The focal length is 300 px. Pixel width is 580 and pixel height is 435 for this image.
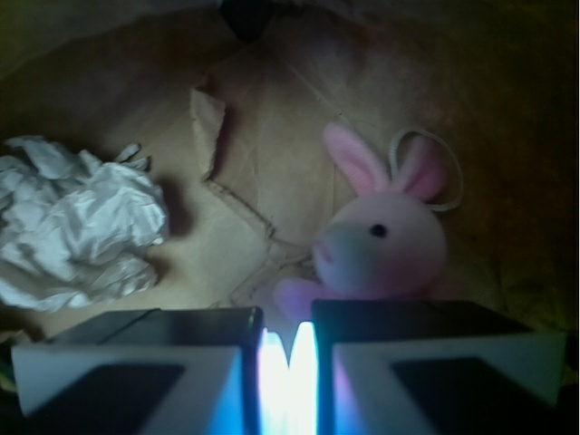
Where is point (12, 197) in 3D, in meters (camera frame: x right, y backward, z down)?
(-0.081, -0.085, -0.007)

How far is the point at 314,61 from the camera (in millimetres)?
108

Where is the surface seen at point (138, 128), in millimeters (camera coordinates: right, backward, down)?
(-53, -113, -36)

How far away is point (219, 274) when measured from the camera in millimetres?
115

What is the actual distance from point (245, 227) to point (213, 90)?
5.2 cm

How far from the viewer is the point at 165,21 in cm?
10.1

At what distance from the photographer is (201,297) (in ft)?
0.38

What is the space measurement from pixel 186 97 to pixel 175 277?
70mm

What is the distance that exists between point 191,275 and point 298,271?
0.136 feet

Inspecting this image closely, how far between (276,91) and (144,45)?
0.05 meters

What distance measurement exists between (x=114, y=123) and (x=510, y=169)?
0.14m

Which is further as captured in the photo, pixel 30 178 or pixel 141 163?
pixel 141 163

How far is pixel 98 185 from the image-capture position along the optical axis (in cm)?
9.1

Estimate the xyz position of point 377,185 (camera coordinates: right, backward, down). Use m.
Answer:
(0.037, -0.109, -0.013)

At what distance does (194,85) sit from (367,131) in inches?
2.68

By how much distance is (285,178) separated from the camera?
0.367 feet

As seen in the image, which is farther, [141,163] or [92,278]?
[141,163]

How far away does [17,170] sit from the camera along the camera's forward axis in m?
0.09

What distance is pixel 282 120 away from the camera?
0.11 m

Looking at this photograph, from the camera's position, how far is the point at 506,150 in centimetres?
9.5

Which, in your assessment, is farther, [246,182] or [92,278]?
[246,182]
